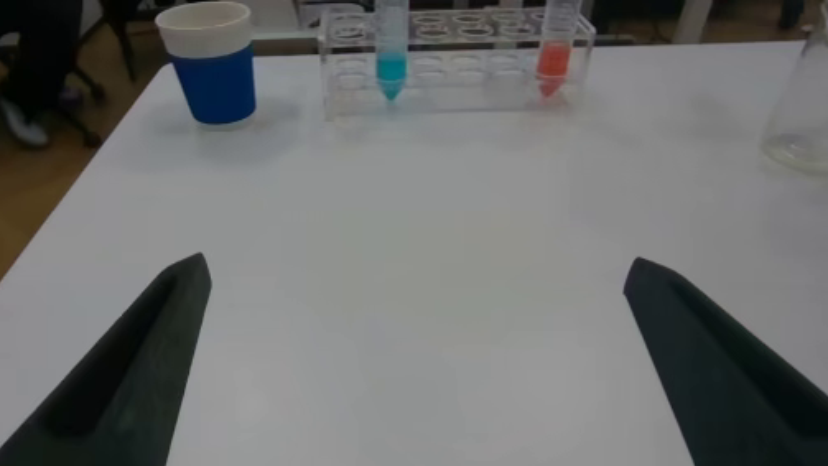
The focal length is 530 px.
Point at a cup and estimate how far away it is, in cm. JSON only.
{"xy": [204, 30], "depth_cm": 41.1}
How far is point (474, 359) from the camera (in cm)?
28.6
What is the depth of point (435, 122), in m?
0.486
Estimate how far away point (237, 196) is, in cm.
40.4
